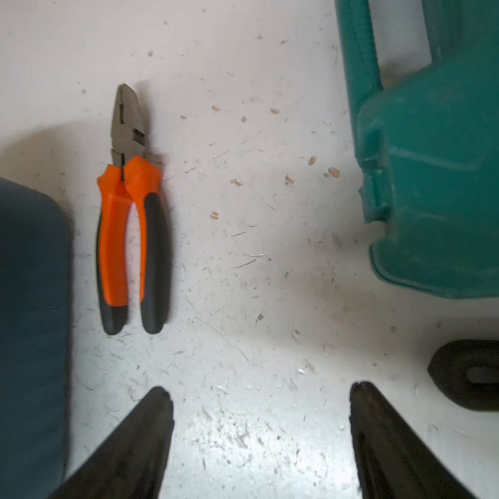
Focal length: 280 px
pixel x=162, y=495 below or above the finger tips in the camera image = below
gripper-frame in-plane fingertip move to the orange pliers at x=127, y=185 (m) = 0.089 to the left and 0.039 up
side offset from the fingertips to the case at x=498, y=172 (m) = 0.072 to the right
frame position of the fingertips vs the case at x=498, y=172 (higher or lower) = lower
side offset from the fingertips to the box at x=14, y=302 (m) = 0.156 to the left
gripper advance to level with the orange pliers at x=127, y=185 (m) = 0.117
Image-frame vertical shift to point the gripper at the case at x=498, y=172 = up
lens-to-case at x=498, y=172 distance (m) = 0.088
